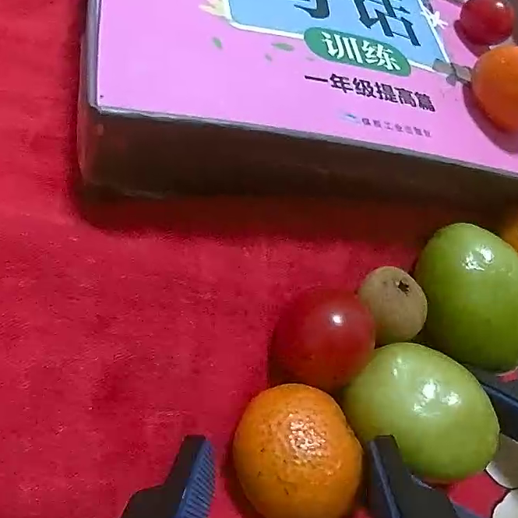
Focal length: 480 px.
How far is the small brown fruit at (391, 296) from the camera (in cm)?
14.6
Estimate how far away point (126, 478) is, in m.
0.107
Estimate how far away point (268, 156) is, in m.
0.118
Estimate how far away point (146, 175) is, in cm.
11.7
